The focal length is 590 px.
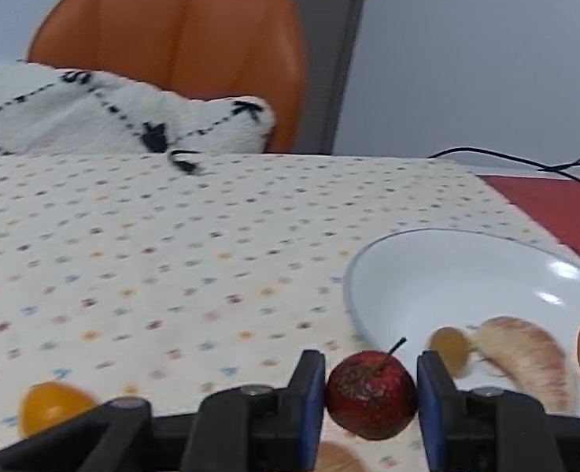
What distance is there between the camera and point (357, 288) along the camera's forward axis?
1.062ft

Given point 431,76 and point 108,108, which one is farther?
point 431,76

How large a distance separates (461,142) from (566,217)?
83.4 centimetres

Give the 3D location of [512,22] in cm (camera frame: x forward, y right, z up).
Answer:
(117.9, 48.7, 48.1)

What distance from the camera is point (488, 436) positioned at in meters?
0.095

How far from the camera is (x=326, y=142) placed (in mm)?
1992

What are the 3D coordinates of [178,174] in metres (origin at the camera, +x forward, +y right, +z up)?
(0.512, -0.100, 0.054)

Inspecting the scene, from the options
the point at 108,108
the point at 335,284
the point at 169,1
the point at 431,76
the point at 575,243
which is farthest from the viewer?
the point at 431,76

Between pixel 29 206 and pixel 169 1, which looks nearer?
pixel 29 206

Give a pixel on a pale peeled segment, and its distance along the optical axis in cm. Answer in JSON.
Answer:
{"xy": [527, 354], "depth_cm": 30.6}

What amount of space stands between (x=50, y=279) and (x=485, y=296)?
0.283 metres

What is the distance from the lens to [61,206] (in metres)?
0.425

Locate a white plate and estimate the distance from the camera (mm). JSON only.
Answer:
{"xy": [460, 268], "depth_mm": 387}

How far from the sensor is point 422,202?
0.540m

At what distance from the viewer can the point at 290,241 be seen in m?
0.432

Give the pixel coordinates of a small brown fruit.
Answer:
[450, 347]

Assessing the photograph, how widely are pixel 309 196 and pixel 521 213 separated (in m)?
0.217

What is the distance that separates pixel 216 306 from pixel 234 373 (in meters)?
0.058

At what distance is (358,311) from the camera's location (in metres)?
0.299

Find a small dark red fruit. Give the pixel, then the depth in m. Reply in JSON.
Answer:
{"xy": [370, 394], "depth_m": 0.132}

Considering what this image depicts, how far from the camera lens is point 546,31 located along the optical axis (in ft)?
3.573
